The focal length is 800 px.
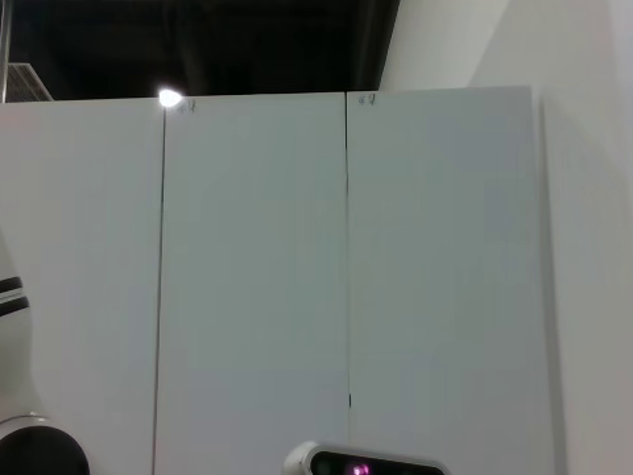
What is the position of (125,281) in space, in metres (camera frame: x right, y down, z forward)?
(-0.362, 0.084, 1.523)

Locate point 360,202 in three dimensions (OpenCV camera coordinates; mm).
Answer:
(86, -68, 1547)

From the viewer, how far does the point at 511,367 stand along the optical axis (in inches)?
56.39

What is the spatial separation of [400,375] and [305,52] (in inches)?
163.93

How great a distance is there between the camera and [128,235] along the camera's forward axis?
1.550m

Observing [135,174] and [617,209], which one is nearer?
[617,209]

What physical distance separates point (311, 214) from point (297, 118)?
0.679ft

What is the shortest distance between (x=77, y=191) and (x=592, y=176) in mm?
956

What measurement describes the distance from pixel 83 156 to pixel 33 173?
10.1cm

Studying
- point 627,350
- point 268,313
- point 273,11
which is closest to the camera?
point 627,350

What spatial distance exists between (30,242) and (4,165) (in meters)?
0.170

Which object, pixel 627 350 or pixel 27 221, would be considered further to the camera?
pixel 27 221

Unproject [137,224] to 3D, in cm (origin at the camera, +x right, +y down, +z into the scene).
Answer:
(-34.6, -2.4, 155.5)

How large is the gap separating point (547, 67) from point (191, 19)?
3737 millimetres

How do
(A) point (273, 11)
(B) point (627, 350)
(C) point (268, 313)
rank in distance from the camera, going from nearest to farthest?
(B) point (627, 350), (C) point (268, 313), (A) point (273, 11)

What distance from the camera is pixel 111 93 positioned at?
5.503 m

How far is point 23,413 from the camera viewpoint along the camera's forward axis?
44.6cm

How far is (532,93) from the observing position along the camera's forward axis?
1.576 metres

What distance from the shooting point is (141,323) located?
1.499 meters

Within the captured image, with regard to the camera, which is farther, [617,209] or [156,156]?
[156,156]

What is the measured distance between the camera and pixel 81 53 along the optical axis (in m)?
5.046

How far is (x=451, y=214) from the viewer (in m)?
1.523

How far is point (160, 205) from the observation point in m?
1.567
